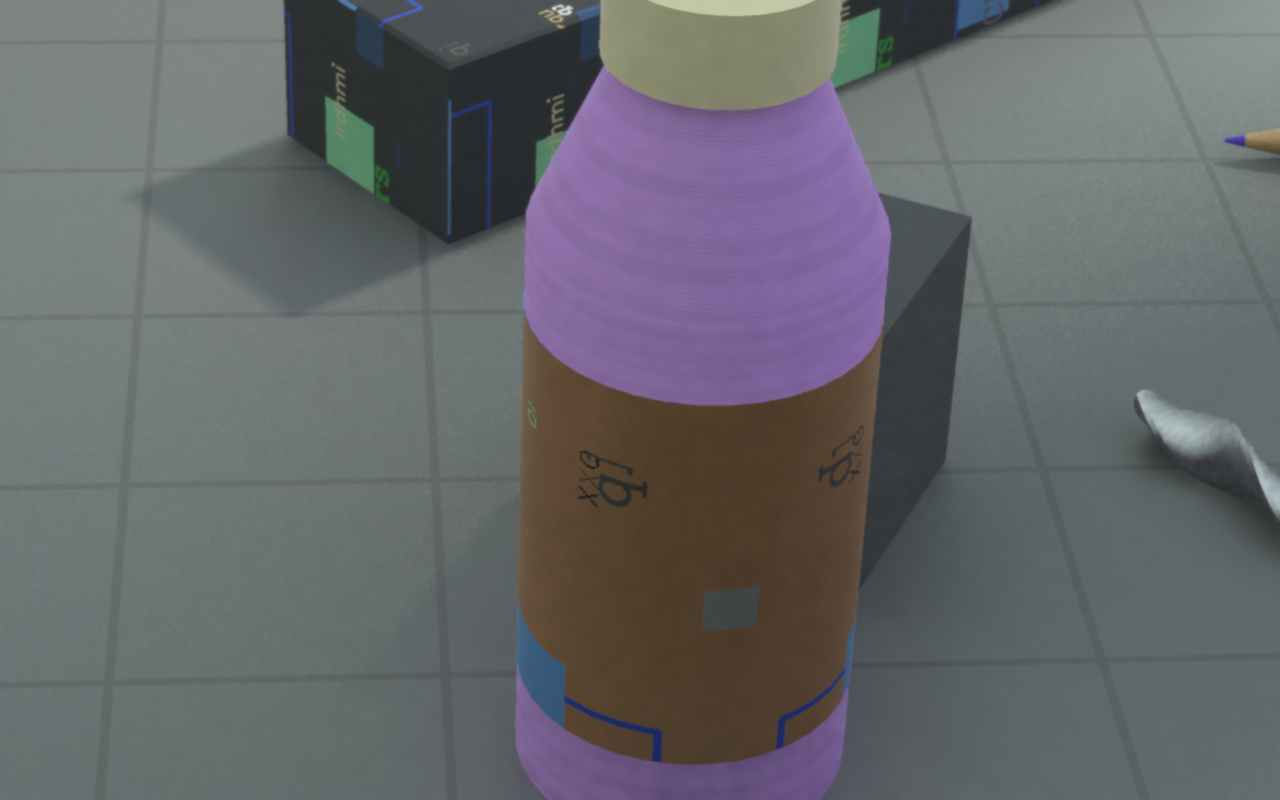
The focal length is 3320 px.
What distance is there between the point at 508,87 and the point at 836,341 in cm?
17.3

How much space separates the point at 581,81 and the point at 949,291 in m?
0.11

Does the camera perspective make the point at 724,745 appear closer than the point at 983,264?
Yes

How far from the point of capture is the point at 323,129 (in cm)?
60.9

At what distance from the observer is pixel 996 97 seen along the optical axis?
0.64 m

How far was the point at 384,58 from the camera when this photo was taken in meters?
0.58

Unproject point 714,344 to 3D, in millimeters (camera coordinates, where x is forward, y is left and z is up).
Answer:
(415, -9, 7)

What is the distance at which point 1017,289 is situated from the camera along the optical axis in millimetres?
586

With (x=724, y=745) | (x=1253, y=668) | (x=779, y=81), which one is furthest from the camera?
(x=1253, y=668)

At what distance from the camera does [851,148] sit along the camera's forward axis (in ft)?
1.39

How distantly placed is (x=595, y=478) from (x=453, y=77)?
0.16 m

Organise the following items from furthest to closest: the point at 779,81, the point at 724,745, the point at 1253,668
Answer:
the point at 1253,668
the point at 724,745
the point at 779,81

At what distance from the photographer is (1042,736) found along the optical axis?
0.48m

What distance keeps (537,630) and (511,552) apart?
0.202 feet

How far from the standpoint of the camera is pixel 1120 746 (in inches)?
19.05

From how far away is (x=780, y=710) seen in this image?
45.3cm

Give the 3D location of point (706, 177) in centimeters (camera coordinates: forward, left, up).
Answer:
(41.0, -0.8, 2.8)

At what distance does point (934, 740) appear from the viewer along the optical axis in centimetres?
48.4

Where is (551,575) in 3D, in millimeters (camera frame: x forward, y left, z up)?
(448, 12, -24)

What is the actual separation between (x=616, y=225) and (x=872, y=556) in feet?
0.38

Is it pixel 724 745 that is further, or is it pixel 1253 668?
pixel 1253 668

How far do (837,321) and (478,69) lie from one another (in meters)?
0.17

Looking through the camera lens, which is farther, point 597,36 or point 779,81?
point 597,36
